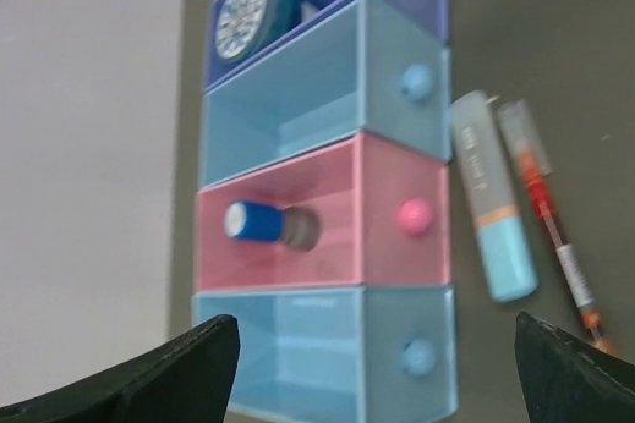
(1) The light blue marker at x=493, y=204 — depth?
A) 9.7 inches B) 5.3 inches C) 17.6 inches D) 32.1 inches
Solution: A
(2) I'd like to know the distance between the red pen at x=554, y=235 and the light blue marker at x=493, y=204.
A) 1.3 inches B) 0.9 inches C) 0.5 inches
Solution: A
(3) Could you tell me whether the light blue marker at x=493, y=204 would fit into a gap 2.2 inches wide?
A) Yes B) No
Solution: A
